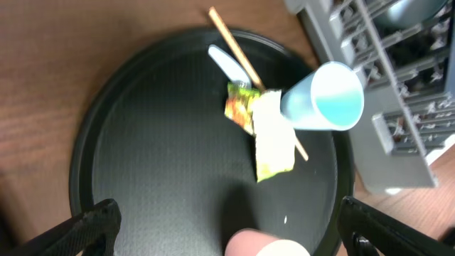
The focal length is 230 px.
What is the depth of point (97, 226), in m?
0.079
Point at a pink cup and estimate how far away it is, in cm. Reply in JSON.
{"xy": [252, 242], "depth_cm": 23.0}
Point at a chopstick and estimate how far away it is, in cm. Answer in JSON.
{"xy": [223, 29], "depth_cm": 28.6}
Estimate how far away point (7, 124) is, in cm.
22.3
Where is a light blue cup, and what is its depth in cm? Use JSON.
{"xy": [323, 102], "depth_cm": 32.0}
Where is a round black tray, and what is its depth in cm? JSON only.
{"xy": [163, 155], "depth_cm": 26.8}
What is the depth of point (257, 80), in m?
0.304
